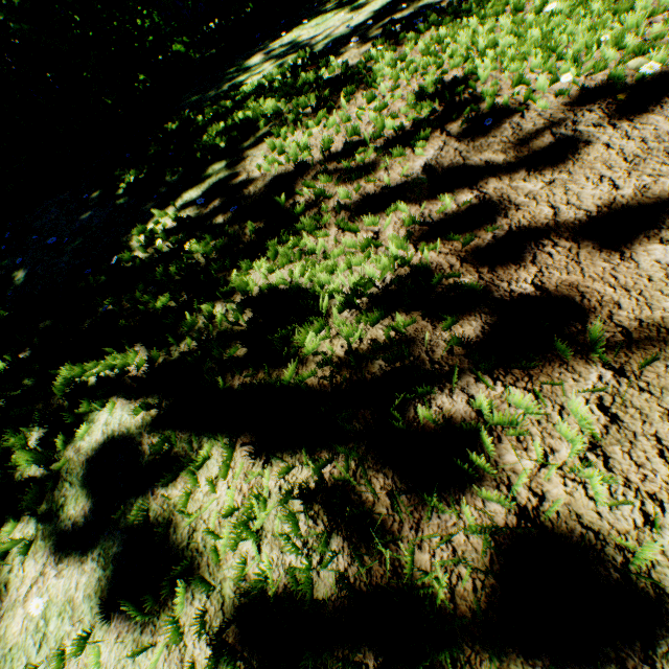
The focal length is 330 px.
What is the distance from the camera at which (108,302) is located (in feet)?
8.54

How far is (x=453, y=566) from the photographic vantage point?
1.10 metres

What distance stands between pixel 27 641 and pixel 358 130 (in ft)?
11.9

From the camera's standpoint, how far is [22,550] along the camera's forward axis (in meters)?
1.59

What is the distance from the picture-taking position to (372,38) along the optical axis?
12.9ft

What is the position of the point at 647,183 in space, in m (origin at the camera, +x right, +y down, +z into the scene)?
(1.57, -0.76, 1.68)

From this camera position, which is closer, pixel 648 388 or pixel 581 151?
pixel 648 388

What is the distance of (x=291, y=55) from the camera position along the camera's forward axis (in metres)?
4.70

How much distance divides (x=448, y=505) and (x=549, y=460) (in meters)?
0.39

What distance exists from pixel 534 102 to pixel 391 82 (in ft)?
4.74

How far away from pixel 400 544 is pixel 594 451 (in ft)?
2.44

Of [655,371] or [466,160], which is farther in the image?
[466,160]

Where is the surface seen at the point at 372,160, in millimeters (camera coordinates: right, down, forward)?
(297, -1356, 2605)

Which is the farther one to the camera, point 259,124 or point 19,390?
point 259,124

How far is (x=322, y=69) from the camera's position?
375cm

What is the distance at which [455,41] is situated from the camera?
2.97 meters

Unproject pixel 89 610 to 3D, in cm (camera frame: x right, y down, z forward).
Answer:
(-100, 113, 137)

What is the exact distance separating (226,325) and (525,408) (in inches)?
64.3

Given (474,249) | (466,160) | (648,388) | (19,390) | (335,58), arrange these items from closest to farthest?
(648,388) < (474,249) < (466,160) < (19,390) < (335,58)

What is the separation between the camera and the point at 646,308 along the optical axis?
1358 mm

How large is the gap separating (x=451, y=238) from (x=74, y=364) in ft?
8.51

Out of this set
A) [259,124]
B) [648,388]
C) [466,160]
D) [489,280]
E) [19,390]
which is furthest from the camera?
[259,124]

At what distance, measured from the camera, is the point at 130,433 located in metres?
1.82
